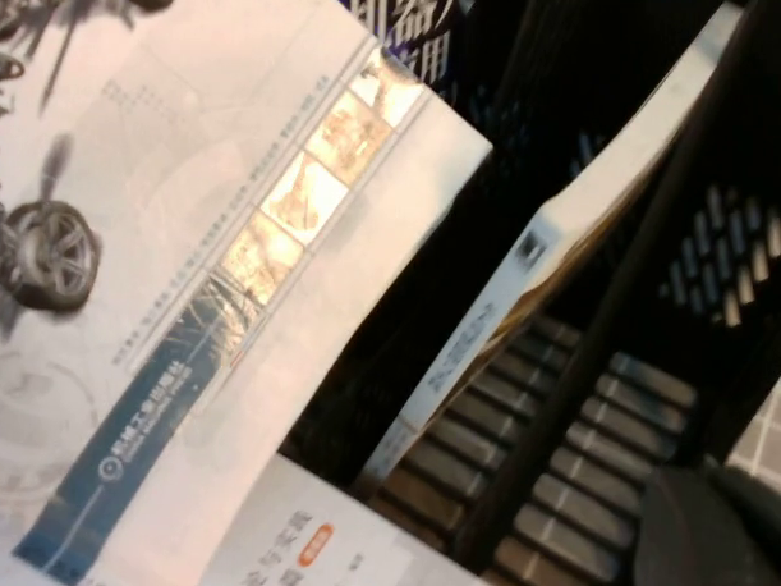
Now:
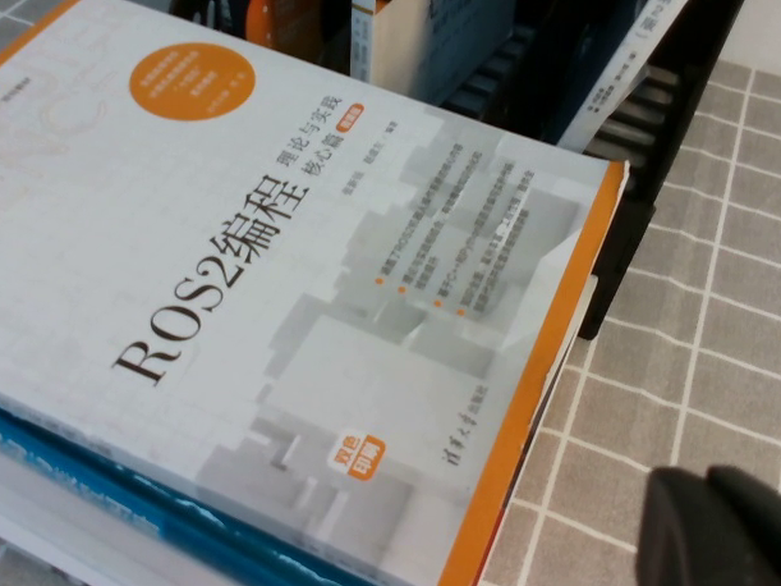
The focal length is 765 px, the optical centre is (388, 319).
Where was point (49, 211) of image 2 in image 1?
out of view
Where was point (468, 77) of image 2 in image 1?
[475, 379]
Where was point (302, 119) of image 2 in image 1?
[265, 545]
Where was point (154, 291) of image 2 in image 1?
out of view
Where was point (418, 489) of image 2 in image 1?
out of view
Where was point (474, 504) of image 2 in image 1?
out of view
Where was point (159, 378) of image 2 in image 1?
out of view
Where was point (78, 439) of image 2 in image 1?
out of view
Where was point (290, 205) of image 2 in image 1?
out of view
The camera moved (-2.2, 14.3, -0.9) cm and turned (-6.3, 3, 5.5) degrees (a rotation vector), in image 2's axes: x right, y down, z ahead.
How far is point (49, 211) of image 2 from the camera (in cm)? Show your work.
Same point in image 1: out of view, so can't triangulate
Estimated depth: about 28.3 cm
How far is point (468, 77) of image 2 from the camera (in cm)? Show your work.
Same point in image 1: (475, 379)
Lens distortion: small
Without the rotation = (475, 379) rotated by (6.3, -3, -5.5) degrees = (436, 288)
Shift in y = 288 - 77 = 211 px
Pixels from centre = 288 - 319 = -31 px
Depth = (focal length * move down - pixels from centre * move ahead) / shift = (765 * 14.3 - (-31) * (-0.9)) / 211 = (10939.5 - 27.9) / 211 = 10911.6 / 211 = 51.7 cm
